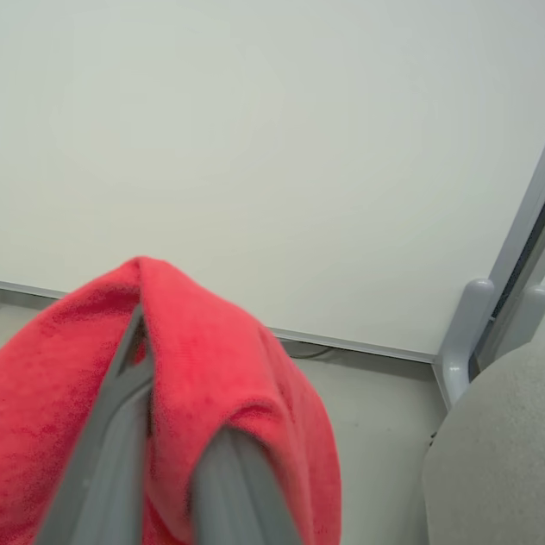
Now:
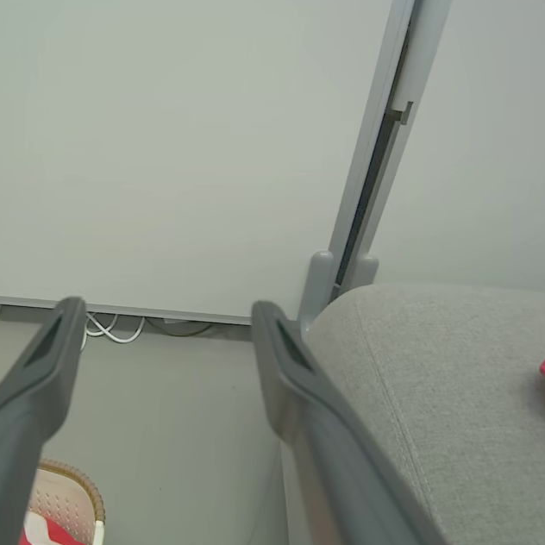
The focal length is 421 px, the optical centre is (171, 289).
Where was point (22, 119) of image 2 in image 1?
[150, 124]
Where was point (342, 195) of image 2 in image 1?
[513, 215]
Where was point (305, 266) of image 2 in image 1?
[457, 295]
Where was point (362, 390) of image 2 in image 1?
out of view
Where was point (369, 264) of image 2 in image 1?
[539, 297]
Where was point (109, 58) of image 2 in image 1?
[248, 57]
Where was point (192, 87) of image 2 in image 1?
[341, 88]
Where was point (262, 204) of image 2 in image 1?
[410, 221]
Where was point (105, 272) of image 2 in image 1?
[220, 285]
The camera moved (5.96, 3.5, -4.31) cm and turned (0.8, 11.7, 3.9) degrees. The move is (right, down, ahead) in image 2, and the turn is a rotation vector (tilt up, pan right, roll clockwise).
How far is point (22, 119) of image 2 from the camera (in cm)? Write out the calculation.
Match in image 1: (150, 124)
Lens distortion: small
With the camera's turn undone = (150, 124) rotated by (-0.8, -11.7, -3.9) degrees = (51, 130)
Parallax in x = 51 - 22 = 29 px
Pixels from centre = 51 - 171 = -120 px
Depth = (focal length × move right - pixels from centre × move ahead) / parallax = (421 × 5.96 - (-120) × (-4.31)) / 29 = (2509.16 - 517.2) / 29 = 1991.96 / 29 = 68.7 cm
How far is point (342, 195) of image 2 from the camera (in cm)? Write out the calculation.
Match in image 1: (513, 215)
Lens distortion: too large to triangulate
Estimated depth ≈ 71.6 cm
